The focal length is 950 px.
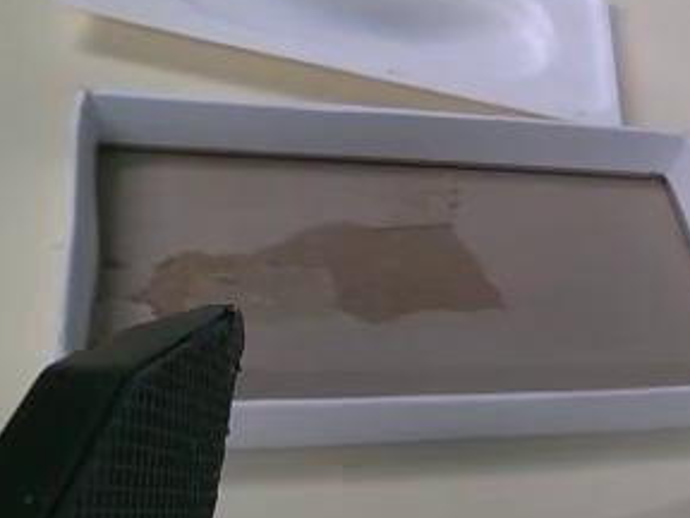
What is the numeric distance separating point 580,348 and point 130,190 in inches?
5.04

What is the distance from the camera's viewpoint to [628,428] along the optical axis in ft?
0.78

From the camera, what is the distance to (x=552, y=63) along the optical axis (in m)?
0.33

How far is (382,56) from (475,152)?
0.167 ft

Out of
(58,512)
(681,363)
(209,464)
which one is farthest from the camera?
(681,363)

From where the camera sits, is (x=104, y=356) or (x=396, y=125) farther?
(x=396, y=125)

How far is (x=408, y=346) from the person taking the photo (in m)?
0.24

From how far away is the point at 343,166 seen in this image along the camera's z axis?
0.28m

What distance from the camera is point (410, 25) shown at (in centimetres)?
33.0

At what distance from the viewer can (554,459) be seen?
0.23m

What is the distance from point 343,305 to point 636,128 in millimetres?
118

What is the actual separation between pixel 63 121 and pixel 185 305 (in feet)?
0.23

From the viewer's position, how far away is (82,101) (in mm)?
257

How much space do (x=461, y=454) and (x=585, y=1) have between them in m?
0.21

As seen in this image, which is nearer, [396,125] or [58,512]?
[58,512]

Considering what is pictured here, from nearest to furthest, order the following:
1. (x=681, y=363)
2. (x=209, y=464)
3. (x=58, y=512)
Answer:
(x=58, y=512) → (x=209, y=464) → (x=681, y=363)

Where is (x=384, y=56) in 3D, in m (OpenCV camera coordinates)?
(0.014, -0.067, 0.315)

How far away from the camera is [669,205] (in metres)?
0.30

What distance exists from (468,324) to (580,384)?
3.4cm

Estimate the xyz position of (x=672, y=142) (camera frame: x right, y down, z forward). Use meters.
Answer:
(0.107, -0.038, 0.299)

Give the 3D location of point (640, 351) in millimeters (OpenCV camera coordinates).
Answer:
(83, 26, 256)

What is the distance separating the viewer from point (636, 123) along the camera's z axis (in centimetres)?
32.1
